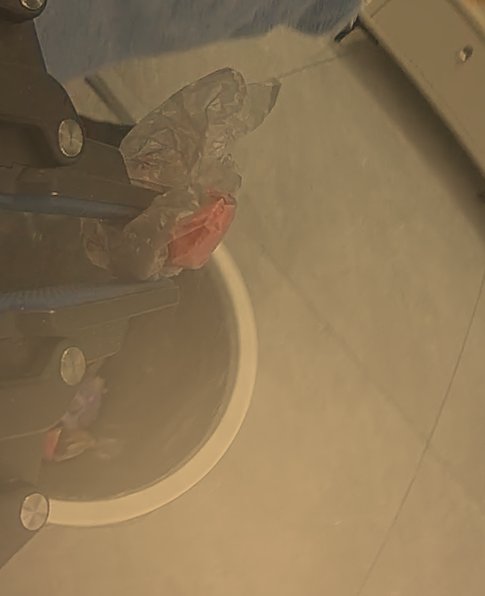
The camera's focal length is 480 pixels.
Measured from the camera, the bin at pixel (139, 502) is 25.1 cm away.
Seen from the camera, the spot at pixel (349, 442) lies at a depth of 78.3 cm.
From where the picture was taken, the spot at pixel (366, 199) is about 108.3 cm away.
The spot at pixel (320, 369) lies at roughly 81.0 cm from the camera.
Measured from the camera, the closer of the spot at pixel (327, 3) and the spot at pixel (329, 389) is the spot at pixel (327, 3).
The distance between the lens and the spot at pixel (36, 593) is 44.0 cm.
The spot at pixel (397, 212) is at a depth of 114.3 cm.
